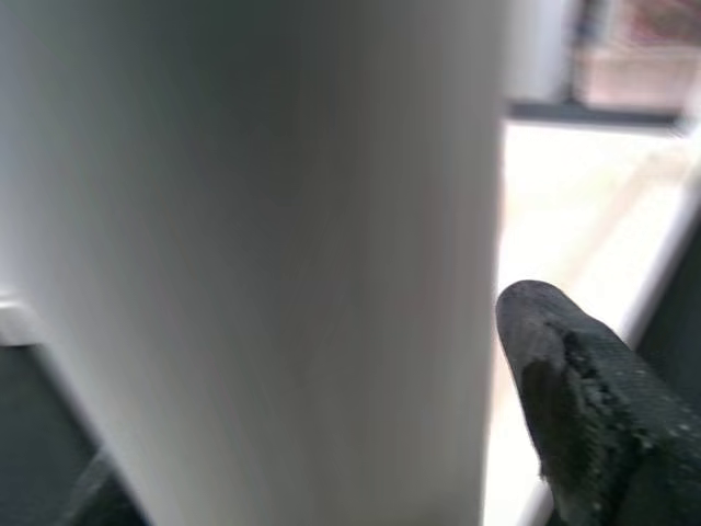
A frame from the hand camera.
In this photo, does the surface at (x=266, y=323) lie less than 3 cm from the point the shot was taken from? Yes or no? No.
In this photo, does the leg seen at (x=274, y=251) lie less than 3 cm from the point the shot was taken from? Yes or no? No.
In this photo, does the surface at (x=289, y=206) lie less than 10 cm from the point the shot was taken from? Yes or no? Yes.
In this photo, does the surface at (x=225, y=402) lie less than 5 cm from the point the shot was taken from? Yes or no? No.
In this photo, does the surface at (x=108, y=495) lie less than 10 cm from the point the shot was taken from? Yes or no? Yes.
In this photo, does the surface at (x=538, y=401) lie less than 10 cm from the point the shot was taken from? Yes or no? Yes.
